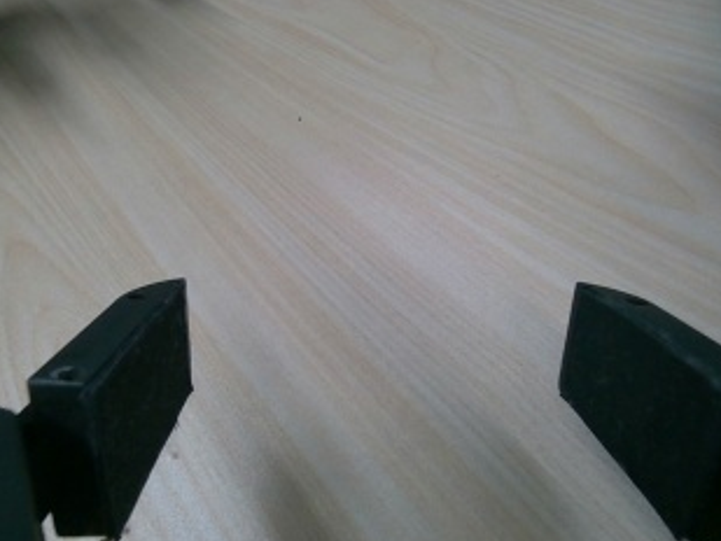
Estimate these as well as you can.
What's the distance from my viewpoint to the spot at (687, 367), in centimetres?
7

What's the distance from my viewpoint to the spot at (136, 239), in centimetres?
17

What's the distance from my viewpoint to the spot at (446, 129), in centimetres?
19

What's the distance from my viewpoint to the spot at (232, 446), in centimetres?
12

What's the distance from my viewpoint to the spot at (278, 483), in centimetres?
12

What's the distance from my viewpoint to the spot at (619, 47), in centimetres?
21

